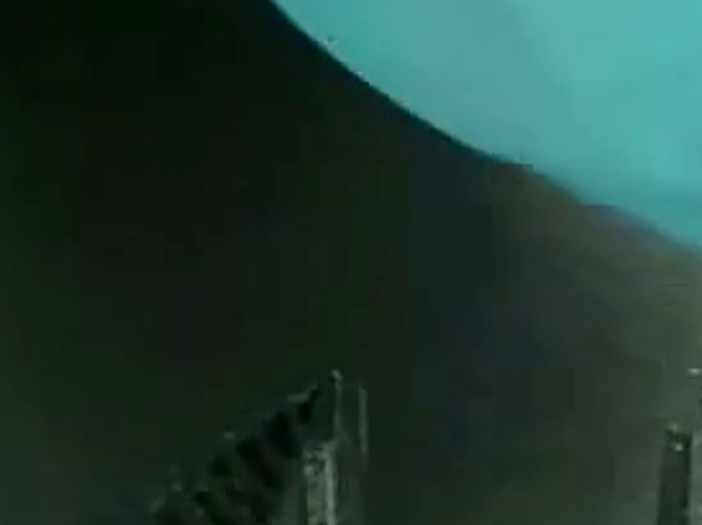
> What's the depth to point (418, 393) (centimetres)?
20.8 centimetres
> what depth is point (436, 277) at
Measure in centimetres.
20.7 centimetres
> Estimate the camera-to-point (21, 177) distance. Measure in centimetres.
21.4 centimetres
